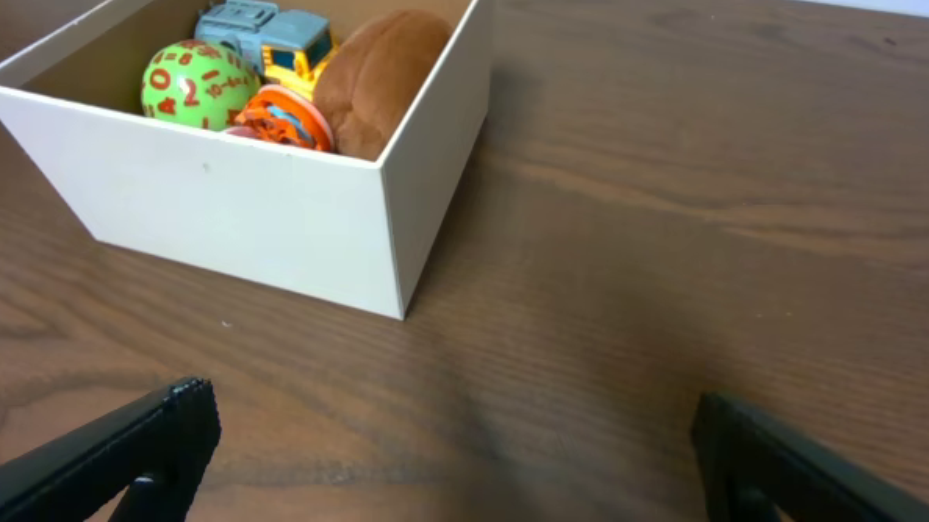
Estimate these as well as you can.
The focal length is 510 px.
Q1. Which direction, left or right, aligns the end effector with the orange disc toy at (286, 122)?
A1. left

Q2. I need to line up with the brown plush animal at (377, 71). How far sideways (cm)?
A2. 3.9 left

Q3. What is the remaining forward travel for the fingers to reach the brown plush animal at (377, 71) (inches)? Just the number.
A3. 7.9

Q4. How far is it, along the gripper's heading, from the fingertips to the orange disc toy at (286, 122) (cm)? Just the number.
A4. 18.9

